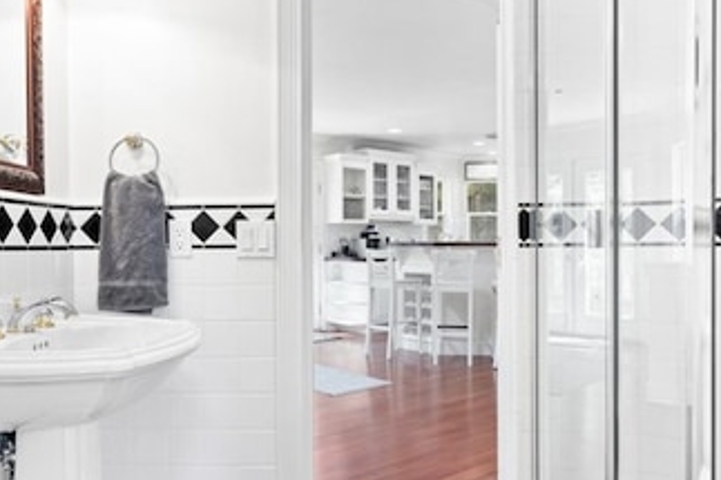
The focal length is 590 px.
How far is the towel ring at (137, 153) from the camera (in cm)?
177.1
